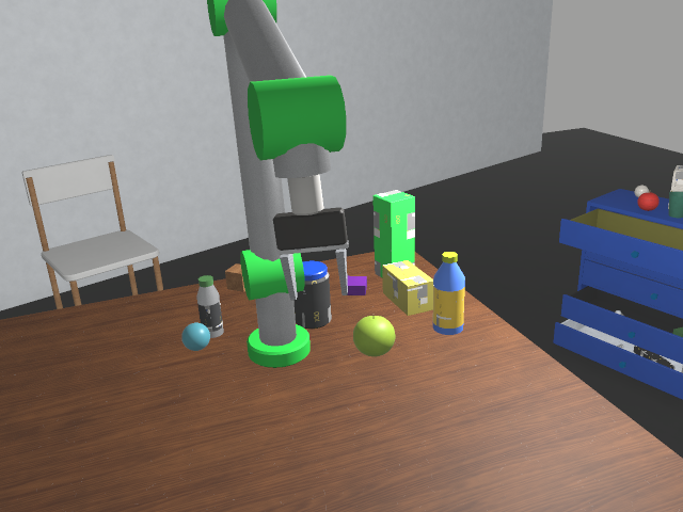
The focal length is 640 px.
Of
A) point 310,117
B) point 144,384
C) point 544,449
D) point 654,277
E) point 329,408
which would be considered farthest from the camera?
point 654,277

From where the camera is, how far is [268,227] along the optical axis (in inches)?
46.10

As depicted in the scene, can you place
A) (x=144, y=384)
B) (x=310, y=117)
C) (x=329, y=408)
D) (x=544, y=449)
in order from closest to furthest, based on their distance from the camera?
(x=310, y=117)
(x=544, y=449)
(x=329, y=408)
(x=144, y=384)

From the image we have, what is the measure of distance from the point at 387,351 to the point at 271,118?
63.0 cm

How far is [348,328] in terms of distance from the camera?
137.8 cm

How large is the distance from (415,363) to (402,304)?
0.21 meters

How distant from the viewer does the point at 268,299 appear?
121.4 cm

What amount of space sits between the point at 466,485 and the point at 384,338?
0.36 metres

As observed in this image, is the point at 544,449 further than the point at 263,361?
No

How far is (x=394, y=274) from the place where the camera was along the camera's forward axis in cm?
144.5

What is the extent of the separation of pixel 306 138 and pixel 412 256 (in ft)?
2.77

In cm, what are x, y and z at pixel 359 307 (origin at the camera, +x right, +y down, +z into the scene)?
(4.0, 11.8, 146.3)

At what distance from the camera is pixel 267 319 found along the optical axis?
1.23 metres

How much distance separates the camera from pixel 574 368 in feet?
9.12

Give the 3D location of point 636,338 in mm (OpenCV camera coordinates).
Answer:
(1213, 340, 2650)

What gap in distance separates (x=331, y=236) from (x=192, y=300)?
787 millimetres

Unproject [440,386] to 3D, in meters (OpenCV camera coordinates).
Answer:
(0.178, 0.236, 1.164)

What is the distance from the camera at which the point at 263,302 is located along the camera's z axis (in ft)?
4.00

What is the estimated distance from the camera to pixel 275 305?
1.22 m

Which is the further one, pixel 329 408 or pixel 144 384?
pixel 144 384

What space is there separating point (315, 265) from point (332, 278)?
0.803ft

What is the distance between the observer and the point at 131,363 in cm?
128.3
